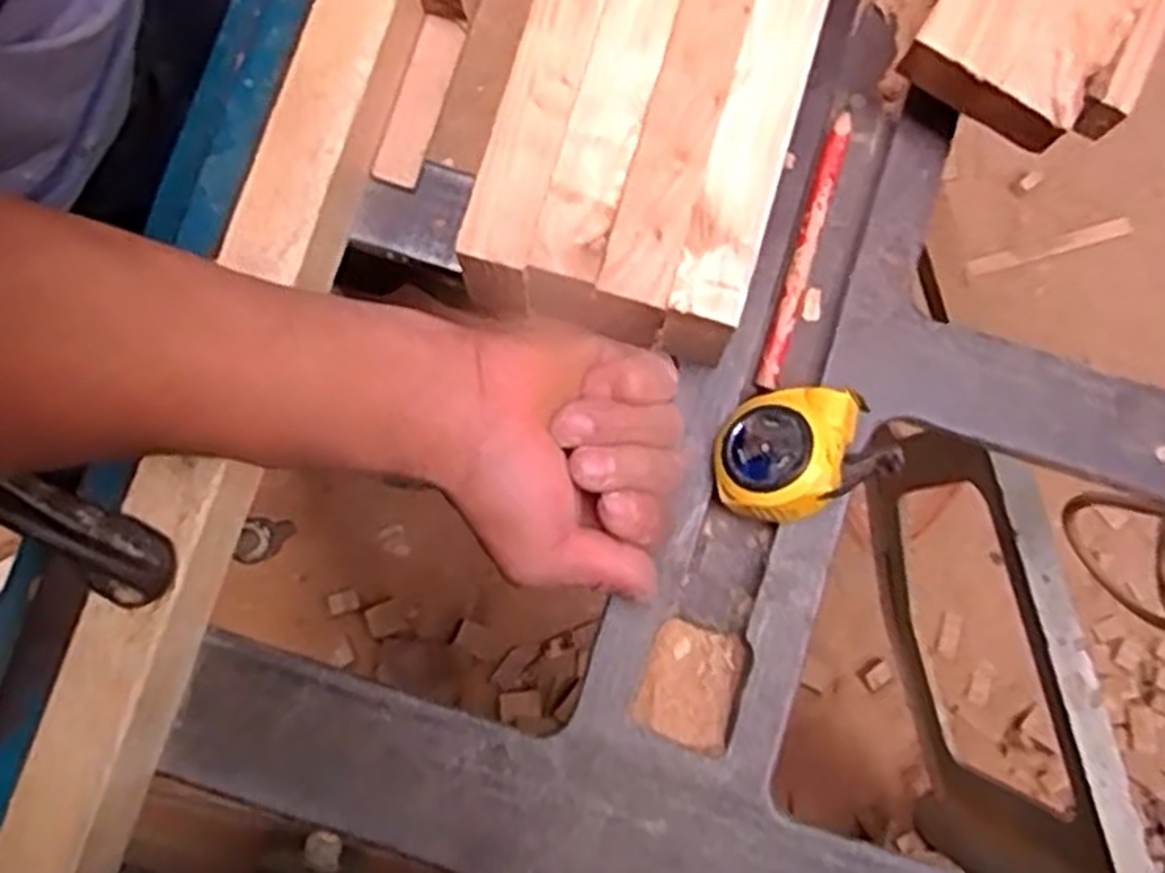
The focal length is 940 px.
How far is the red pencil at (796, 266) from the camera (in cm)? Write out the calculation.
Edges: (845, 109), (765, 389)
True size across the line of sight: about 14.0 cm
Size in the image = sqrt((845 - 765)^2 + (389 - 109)^2) = 291 px
Distance from the camera = focal length * true size / size in the image = 940 * 14.0 / 291 = 45.2 cm
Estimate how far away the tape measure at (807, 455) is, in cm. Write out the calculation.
Edges: (712, 456), (904, 456)
True size across the line of sight: about 8.6 cm
Size in the image = 904 - 712 = 192 px
Distance from the camera = focal length * true size / size in the image = 940 * 8.6 / 192 = 42.1 cm
